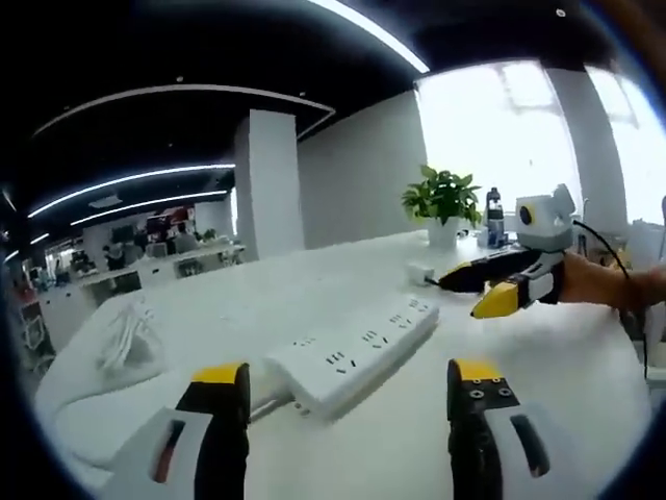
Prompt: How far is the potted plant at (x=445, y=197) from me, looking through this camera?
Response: 81 centimeters

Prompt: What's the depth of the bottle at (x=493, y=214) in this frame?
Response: 71 centimeters

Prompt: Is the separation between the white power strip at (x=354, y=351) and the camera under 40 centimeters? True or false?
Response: true

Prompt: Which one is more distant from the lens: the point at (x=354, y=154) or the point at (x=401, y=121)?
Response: the point at (x=354, y=154)

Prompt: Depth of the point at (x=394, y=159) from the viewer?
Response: 248 centimeters

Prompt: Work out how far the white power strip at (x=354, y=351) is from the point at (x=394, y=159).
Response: 273 centimeters

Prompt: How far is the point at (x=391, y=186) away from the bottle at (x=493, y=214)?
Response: 203 centimeters

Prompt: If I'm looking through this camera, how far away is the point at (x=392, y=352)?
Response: 19 centimeters

